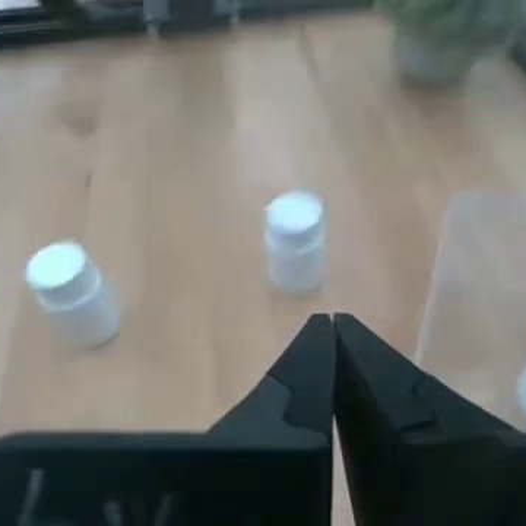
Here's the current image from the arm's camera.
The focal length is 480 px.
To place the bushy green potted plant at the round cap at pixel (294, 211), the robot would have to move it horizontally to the left in the image.
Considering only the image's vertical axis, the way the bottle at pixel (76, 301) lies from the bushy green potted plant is down.
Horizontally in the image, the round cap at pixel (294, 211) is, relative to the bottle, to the right.
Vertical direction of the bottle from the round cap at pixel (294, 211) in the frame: down
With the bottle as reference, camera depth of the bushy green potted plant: farther.
